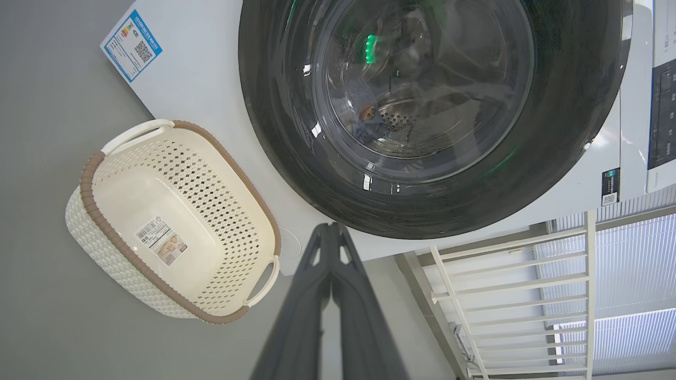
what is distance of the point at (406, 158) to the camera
approx. 16 inches
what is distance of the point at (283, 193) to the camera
approx. 19 inches
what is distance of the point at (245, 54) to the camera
approx. 13 inches
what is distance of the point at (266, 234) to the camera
approx. 19 inches
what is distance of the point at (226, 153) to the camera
approx. 18 inches
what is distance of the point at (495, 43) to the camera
approx. 12 inches
